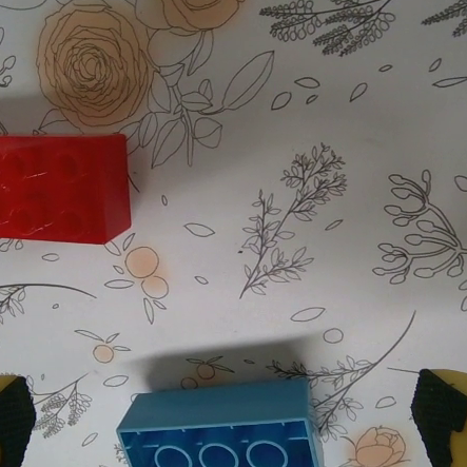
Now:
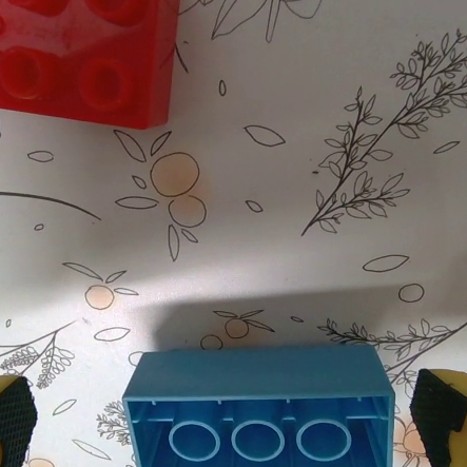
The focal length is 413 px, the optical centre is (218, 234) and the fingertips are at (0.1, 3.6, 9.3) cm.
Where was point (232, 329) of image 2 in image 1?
[202, 372]
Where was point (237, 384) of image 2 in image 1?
[198, 416]
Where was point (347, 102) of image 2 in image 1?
[253, 201]
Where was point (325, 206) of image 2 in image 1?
[252, 275]
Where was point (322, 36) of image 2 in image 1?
[226, 158]
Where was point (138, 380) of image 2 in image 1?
[129, 415]
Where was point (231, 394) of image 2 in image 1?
[191, 424]
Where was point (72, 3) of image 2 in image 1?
[48, 177]
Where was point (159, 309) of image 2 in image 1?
[146, 360]
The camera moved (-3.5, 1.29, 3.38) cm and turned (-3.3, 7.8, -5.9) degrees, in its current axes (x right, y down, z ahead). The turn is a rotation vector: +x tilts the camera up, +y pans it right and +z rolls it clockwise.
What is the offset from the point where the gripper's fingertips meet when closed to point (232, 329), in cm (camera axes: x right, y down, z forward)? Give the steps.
Same point in image 1: (202, 372)
Lens distortion: small
Without the rotation = (202, 372) rotated by (3.3, -7.8, 5.9) degrees = (133, 343)
Parallax in x = 133 - 232 = -99 px
Pixels from centre = 133 - 218 = -85 px
Depth = (focal length × move right - pixels from centre × move ahead) / parallax = (413 × (-3.5) - (-85) × 3.38) / (-99) = (-1445.5 - (-287.3)) / (-99) = -1158.2 / (-99) = 11.7 cm
Right of the camera = (x - centre x) × depth / focal length = (232 - 218) × 11.7 / 413 = 0.4 cm
Down from the camera = (y - centre y) × depth / focal length = (329 - 234) × 11.7 / 413 = 2.7 cm
Offset = (right, down, depth) - fingertips = (0.4, 2.7, 11.7) - (0.1, 3.6, 9.3) = (0.3, -0.9, 2.4) cm
If I closed now, would that point be between the fingertips? no
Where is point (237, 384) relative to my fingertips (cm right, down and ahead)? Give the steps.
Same point in image 1: (198, 416)
Lens distortion: small
Without the rotation = (198, 416) rotated by (3.3, -7.8, 5.9) degrees = (125, 386)
Parallax in x = 125 - 237 = -112 px
Pixels from centre = 125 - 218 = -93 px
Depth = (focal length × move right - pixels from centre × move ahead) / parallax = (413 × (-3.5) - (-93) × 3.38) / (-112) = (-1445.5 - (-314.34)) / (-112) = -1131.16 / (-112) = 10.1 cm
Right of the camera = (x - centre x) × depth / focal length = (237 - 218) × 10.1 / 413 = 0.5 cm
Down from the camera = (y - centre y) × depth / focal length = (384 - 234) × 10.1 / 413 = 3.7 cm
Offset = (right, down, depth) - fingertips = (0.5, 3.7, 10.1) - (0.1, 3.6, 9.3) = (0.4, 0.1, 0.8) cm
If I closed now, would that point be between the fingertips? maybe
